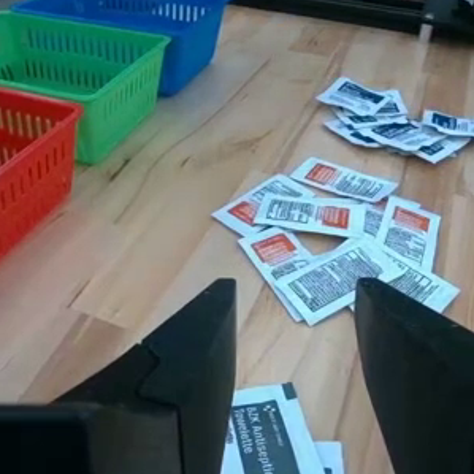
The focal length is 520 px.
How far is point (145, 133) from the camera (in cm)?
37.8
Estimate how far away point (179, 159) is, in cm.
35.4
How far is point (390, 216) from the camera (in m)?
0.309
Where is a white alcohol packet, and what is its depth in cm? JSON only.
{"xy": [321, 173], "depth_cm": 34.4}
